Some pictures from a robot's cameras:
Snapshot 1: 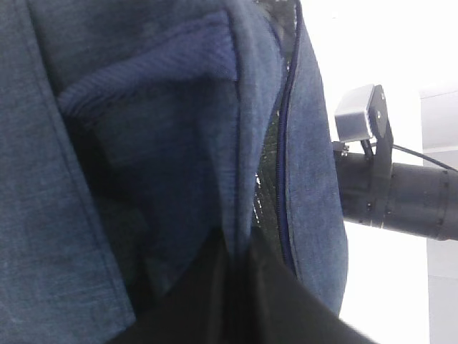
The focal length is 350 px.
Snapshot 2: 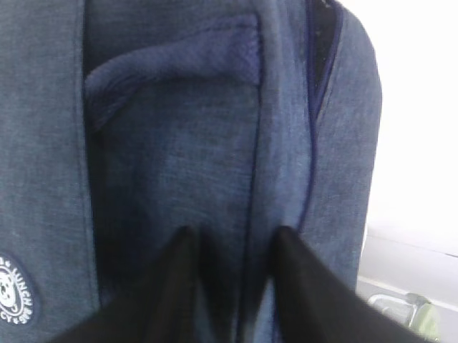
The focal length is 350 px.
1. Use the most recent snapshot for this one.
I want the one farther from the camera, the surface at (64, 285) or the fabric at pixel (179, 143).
It would be the surface at (64, 285).
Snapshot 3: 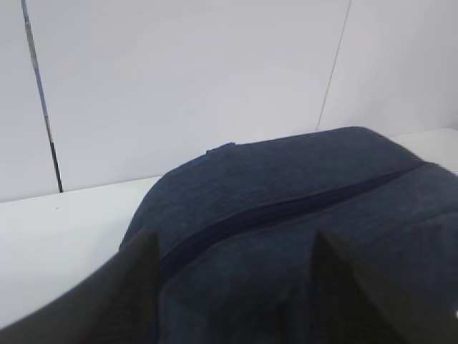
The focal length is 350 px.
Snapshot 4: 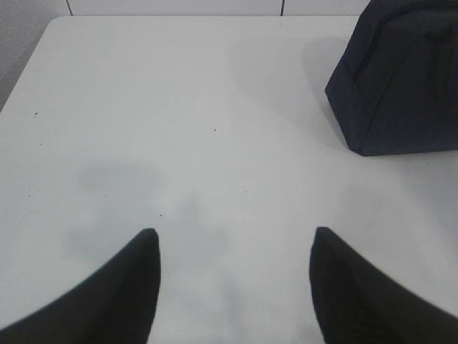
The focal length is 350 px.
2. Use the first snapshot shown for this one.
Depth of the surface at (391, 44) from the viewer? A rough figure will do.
Its depth is about 57cm.
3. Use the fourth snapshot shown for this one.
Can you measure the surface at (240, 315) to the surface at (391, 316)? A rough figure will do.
approx 27cm
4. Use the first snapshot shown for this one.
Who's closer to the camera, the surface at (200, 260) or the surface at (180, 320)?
I'd say the surface at (180, 320).
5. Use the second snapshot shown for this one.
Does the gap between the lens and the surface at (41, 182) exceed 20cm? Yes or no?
no
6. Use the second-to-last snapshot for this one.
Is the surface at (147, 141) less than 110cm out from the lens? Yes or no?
yes
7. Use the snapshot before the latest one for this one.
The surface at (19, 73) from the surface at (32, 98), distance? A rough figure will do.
Best guess: 3cm.
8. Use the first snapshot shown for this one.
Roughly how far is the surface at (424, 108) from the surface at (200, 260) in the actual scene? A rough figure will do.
Roughly 85cm in a straight line.
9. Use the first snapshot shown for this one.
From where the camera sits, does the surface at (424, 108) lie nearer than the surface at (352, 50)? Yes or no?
no
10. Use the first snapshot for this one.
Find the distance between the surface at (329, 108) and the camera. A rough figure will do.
It's 49cm away.
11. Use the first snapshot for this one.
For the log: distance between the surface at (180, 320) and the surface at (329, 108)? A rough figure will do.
Somewhere around 46cm.
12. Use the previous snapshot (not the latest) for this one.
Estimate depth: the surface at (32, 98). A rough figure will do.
Approximately 37cm.
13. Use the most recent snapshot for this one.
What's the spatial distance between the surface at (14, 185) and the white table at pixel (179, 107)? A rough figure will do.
~22cm
